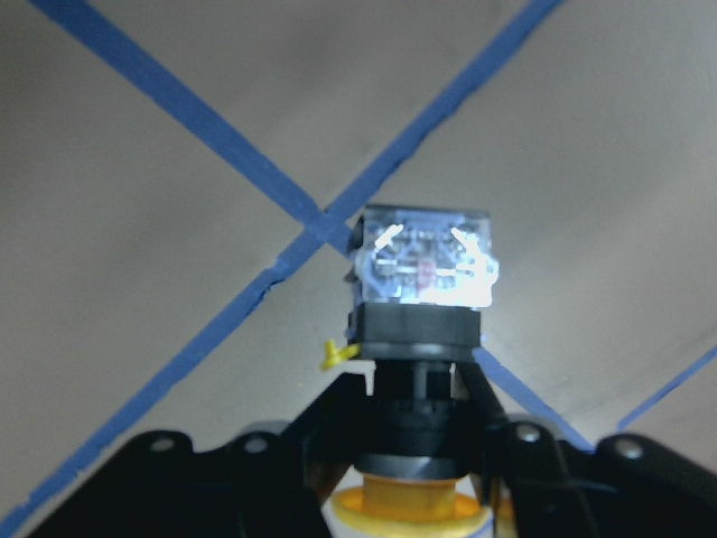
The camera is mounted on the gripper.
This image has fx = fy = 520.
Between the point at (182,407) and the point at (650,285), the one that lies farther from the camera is the point at (650,285).
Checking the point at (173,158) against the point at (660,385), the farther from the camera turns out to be the point at (660,385).
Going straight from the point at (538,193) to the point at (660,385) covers 17.4 cm.
